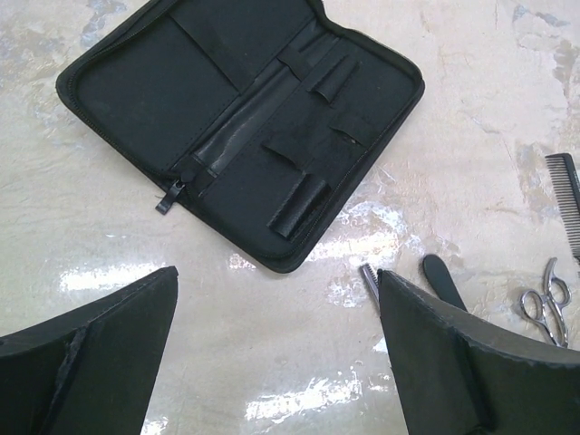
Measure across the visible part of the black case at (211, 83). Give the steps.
Actual size ≈ 20.1 cm
Endpoints: (125, 22), (355, 186)
Size in the image = sqrt((355 - 125)^2 + (186 - 22)^2) = 282 px
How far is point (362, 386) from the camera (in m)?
0.260
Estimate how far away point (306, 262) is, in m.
0.276
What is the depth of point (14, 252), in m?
0.242
